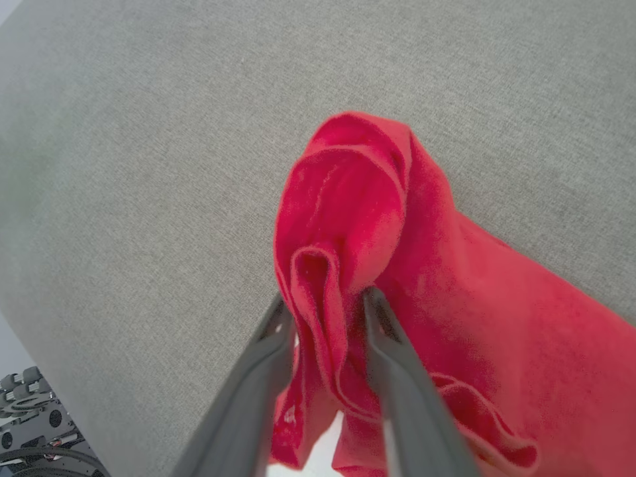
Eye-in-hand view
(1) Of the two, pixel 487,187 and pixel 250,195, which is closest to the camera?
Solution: pixel 487,187
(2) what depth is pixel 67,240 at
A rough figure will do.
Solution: roughly 258 mm
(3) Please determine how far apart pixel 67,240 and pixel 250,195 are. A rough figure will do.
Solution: roughly 163 mm
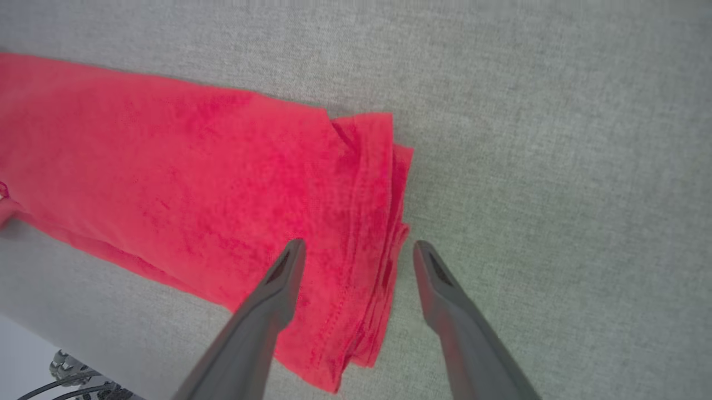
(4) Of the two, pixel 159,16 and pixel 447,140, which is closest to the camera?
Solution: pixel 447,140
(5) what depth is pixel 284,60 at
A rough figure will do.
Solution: roughly 150 mm
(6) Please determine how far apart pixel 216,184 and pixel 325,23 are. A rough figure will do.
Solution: roughly 106 mm
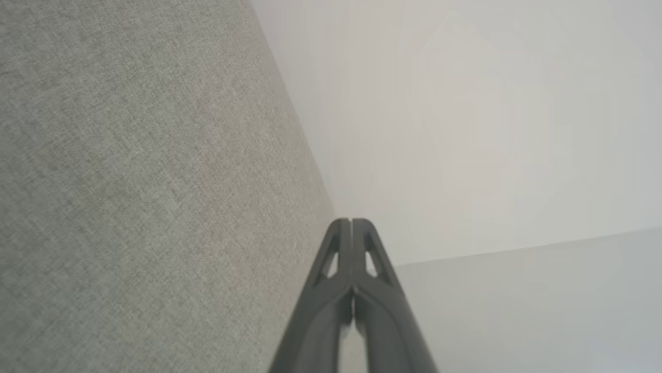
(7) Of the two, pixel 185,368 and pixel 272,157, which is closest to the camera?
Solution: pixel 185,368
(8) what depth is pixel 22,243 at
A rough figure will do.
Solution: roughly 133 mm
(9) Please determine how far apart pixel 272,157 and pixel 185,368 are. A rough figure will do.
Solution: roughly 170 mm
